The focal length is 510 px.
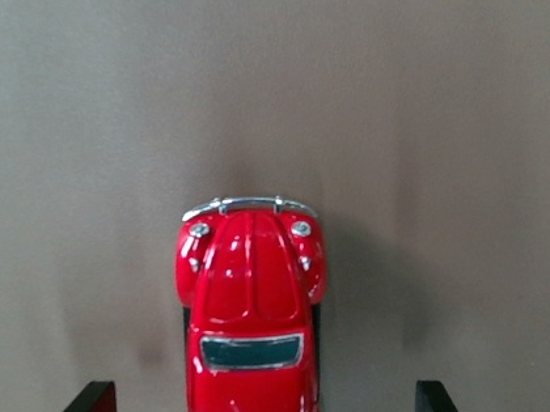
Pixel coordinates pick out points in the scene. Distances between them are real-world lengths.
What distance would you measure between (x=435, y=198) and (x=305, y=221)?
51 mm

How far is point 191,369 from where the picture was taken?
0.143m

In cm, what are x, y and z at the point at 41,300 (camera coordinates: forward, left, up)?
(16.9, 7.6, -3.1)

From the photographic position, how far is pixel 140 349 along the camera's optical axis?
0.173 meters

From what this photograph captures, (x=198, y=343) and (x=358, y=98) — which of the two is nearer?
(x=198, y=343)

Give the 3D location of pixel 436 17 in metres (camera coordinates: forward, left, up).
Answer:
(0.157, -0.051, 0.060)

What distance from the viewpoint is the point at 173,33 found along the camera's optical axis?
15.5 centimetres

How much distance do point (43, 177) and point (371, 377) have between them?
0.128 meters

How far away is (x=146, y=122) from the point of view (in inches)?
6.30

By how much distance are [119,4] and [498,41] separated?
0.390ft

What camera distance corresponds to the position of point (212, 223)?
0.482 ft

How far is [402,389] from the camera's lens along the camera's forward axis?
0.591 ft

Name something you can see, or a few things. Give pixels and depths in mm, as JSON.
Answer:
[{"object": "tiny glossy red beetle toy", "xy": [252, 353], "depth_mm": 139}]

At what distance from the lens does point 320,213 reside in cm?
16.7

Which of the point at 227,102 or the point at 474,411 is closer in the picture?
the point at 227,102

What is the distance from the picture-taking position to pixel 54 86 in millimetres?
157

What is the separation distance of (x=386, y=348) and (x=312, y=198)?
60 millimetres

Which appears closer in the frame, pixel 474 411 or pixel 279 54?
pixel 279 54
